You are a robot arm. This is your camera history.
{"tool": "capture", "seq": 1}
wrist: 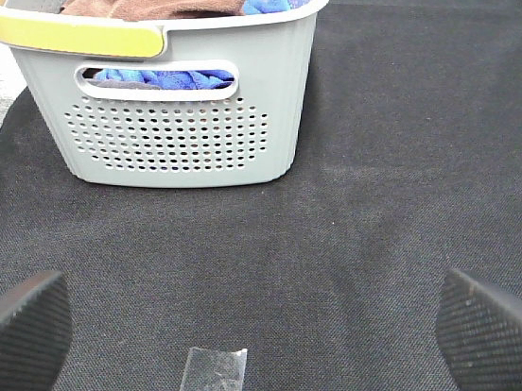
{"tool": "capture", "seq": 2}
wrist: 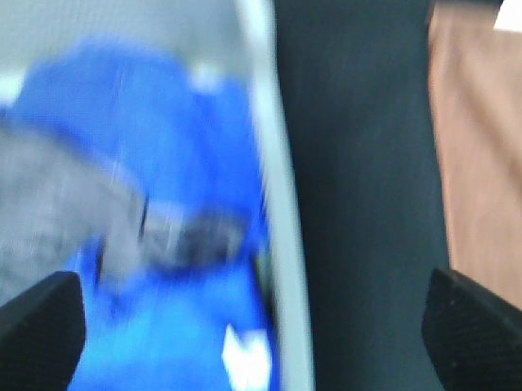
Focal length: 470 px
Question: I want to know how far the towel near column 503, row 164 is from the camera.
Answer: ~36.9 cm

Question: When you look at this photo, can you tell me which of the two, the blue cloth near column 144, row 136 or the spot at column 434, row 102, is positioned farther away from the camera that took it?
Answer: The spot at column 434, row 102

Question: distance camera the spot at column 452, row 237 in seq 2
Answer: ~36.7 cm

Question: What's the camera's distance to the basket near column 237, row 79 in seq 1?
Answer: ~36.9 cm

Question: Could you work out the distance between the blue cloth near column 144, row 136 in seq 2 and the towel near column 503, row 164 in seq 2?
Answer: ~27.4 cm

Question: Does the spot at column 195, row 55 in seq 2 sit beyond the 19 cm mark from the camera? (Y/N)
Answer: Y

